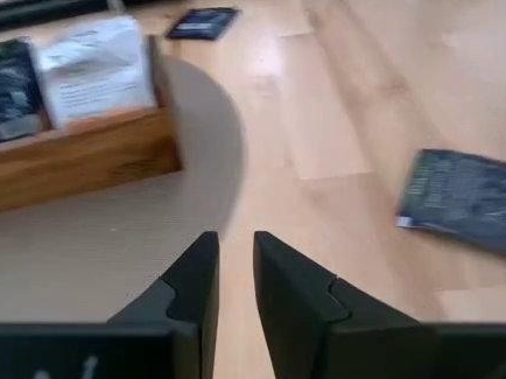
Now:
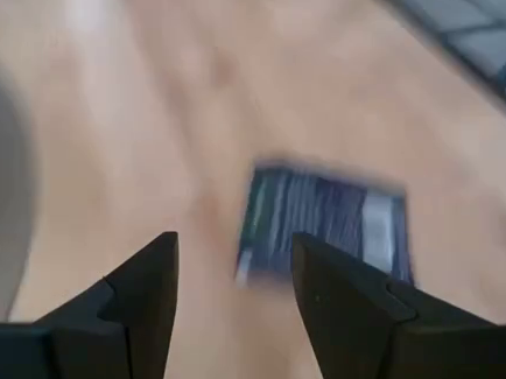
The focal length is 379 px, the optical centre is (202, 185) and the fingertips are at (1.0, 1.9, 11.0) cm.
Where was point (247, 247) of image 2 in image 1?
[405, 212]
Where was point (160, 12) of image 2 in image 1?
[345, 45]
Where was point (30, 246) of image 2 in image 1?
[236, 200]
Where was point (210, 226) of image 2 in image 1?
[375, 195]
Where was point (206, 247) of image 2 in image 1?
[371, 209]
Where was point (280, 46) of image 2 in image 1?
[458, 66]
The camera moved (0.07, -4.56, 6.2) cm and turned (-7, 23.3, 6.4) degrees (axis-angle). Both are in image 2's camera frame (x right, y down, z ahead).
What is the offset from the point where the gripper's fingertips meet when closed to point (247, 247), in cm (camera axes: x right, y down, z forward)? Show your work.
In image 1: (405, 212)
Lens distortion: small
With the camera's turn undone = (405, 212) rotated by (7, -23.3, -6.4) degrees = (234, 153)
Parallax in y = 153 - 247 = -94 px
Pixels from centre = 153 - 185 = -32 px
Depth = (focal length * move down - pixels from centre * move ahead) / parallax = (379 * (-4.56) - (-32) * 6.2) / (-94) = (-1728.24 - (-198.4)) / (-94) = -1529.84 / (-94) = 16.3 cm
Right of the camera = (x - centre x) * depth / focal length = (247 - 202) * 16.3 / 379 = 1.9 cm
Down from the camera = (y - centre y) * depth / focal length = (247 - 185) * 16.3 / 379 = 2.7 cm
Offset = (right, down, depth) - fingertips = (1.9, 2.7, 16.3) - (1.0, 1.9, 11.0) = (0.9, 0.8, 5.3) cm
Between the fingers? no
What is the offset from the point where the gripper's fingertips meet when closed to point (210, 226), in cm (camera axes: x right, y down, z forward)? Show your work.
In image 1: (375, 195)
Lens distortion: small
With the camera's turn undone = (375, 195) rotated by (7, -23.3, -6.4) degrees = (208, 140)
Parallax in y = 140 - 226 = -86 px
Pixels from centre = 140 - 185 = -45 px
Depth = (focal length * move down - pixels from centre * move ahead) / parallax = (379 * (-4.56) - (-45) * 6.2) / (-86) = (-1728.24 - (-279)) / (-86) = -1449.24 / (-86) = 16.9 cm
Right of the camera = (x - centre x) * depth / focal length = (210 - 202) * 16.9 / 379 = 0.4 cm
Down from the camera = (y - centre y) * depth / focal length = (226 - 185) * 16.9 / 379 = 1.8 cm
Offset = (right, down, depth) - fingertips = (0.4, 1.8, 16.9) - (1.0, 1.9, 11.0) = (-0.6, -0.1, 5.9) cm
Between the fingers? no
